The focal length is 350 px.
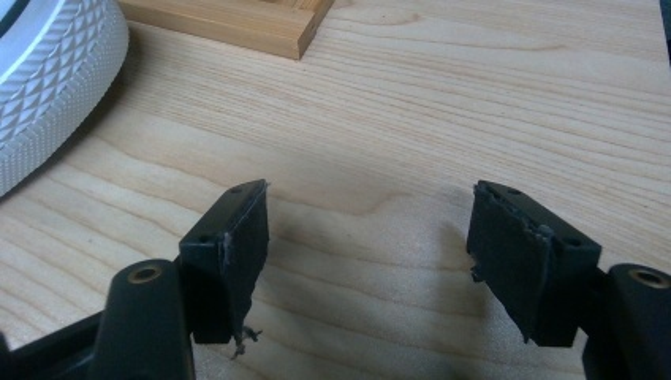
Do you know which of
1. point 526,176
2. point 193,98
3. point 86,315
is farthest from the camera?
point 193,98

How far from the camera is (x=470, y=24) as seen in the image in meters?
0.161

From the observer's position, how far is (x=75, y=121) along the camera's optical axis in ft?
0.390

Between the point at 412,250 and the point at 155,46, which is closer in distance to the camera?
the point at 412,250

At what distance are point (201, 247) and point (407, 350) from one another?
0.205 feet

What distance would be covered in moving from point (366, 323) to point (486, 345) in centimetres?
3.3

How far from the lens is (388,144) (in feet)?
0.417

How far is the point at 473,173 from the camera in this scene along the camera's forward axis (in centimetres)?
12.1

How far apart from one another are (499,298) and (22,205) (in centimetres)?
15.0

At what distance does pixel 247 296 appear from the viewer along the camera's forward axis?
0.249 ft

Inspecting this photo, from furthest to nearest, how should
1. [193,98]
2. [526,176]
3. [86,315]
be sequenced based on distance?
[193,98], [526,176], [86,315]

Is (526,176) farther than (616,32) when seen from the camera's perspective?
No

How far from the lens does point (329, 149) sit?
127 mm

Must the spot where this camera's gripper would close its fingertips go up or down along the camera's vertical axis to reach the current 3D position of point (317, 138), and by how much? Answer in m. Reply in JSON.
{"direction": "up", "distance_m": 0.026}

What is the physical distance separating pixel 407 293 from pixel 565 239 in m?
0.047

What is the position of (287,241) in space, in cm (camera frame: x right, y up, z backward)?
(-1.5, -1.6, -10.9)

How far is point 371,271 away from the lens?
0.104 metres

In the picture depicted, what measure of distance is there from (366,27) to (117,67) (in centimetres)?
10.6

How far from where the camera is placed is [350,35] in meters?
0.158

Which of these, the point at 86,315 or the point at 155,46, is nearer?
the point at 86,315

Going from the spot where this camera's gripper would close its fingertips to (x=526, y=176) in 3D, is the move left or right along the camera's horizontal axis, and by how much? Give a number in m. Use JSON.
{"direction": "right", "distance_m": 0.058}

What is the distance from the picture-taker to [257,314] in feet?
0.322

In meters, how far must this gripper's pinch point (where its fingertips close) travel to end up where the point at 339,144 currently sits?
0.028

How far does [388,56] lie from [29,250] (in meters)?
0.150

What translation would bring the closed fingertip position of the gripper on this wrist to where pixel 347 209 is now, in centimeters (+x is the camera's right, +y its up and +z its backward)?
(-0.5, 0.0, -0.2)

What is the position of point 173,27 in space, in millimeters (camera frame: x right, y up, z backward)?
(-75, 75, -159)

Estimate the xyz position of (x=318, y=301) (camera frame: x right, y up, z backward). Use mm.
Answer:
(-5, -32, -100)
